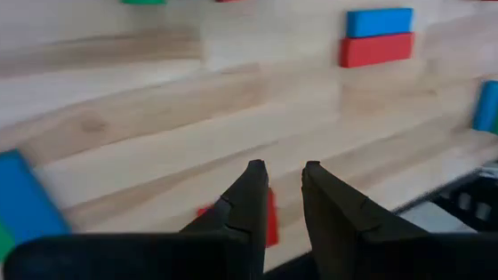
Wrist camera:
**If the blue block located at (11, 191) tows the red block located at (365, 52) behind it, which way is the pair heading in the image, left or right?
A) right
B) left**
B

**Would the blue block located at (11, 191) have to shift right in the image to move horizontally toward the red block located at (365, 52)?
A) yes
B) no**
A

